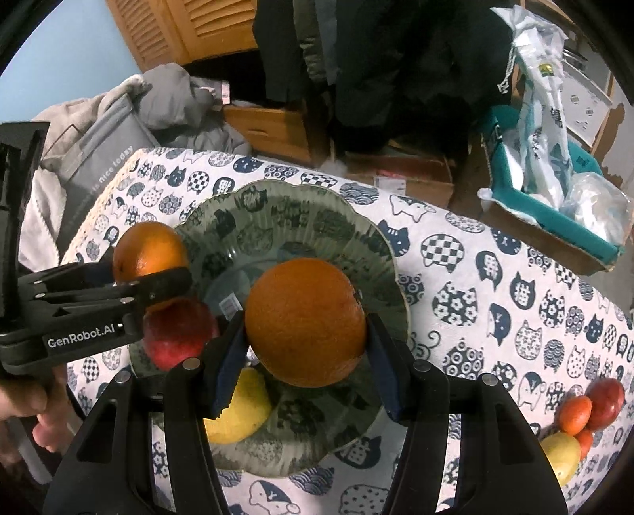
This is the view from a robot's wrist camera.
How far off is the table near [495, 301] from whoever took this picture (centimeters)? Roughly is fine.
17
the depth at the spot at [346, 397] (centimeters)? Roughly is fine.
16
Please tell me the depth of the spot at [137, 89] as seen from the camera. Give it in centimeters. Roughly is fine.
42
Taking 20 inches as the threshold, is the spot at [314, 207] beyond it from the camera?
no
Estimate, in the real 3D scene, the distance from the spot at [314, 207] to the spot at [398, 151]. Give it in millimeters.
519
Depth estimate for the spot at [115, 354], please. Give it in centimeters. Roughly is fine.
22
